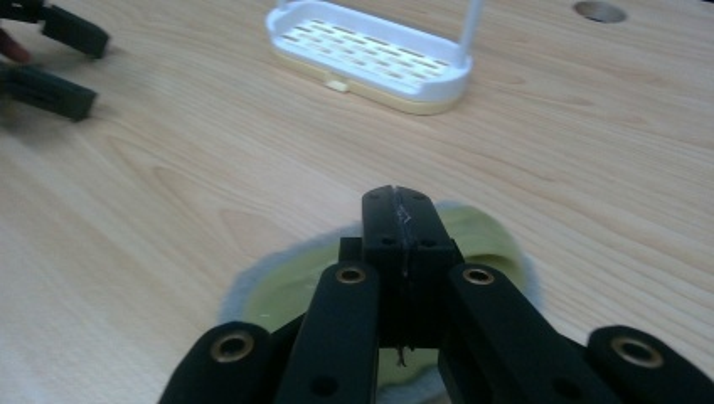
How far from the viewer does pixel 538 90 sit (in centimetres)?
28.1

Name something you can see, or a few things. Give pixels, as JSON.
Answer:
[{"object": "green sponge", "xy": [472, 244]}]

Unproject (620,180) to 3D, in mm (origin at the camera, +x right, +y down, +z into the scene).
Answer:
(163, -13, 224)

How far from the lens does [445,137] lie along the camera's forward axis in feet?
0.805

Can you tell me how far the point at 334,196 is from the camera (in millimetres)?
212

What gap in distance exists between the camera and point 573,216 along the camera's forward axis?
0.206m

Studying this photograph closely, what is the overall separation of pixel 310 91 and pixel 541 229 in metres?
0.183

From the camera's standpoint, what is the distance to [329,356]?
0.175 ft

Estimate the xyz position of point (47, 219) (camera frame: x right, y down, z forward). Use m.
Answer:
(-0.169, 0.010, 0.198)

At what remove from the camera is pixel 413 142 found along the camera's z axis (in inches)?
9.52

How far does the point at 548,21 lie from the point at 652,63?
0.319 feet

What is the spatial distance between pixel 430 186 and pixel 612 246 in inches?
3.99

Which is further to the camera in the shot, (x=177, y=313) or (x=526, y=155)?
(x=526, y=155)

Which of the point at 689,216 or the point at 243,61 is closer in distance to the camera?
the point at 689,216

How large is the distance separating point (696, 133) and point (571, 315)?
0.618 feet

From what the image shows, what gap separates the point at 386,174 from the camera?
22.4 cm

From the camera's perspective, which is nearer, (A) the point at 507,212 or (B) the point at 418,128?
(A) the point at 507,212

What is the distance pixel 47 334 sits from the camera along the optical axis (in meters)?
0.160
